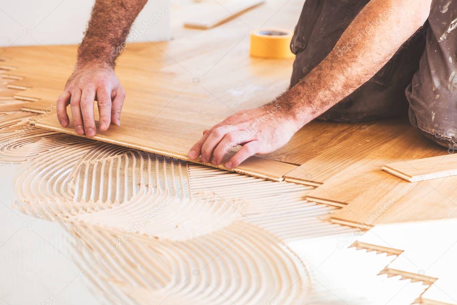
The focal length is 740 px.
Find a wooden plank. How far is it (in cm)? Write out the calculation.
Location: (170, 141)
Edge pixels: (42, 118), (292, 169)
Size in pixels = √((292 − 42)² + (169 − 118)²) = 255 px
Real size ≈ 39.7 cm
Depth = focal length × real size ÷ size in pixels = 740 × 39.7 ÷ 255 = 115.2 cm
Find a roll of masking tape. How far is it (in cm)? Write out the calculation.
Location: (271, 44)
Edge pixels: (251, 42), (290, 44)
Size in pixels = √((290 − 251)² + (44 − 42)²) = 39 px
Real size ≈ 9.6 cm
Depth = focal length × real size ÷ size in pixels = 740 × 9.6 ÷ 39 = 182.2 cm
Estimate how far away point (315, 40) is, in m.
1.320
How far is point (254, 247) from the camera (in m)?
0.916
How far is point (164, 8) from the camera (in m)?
1.969
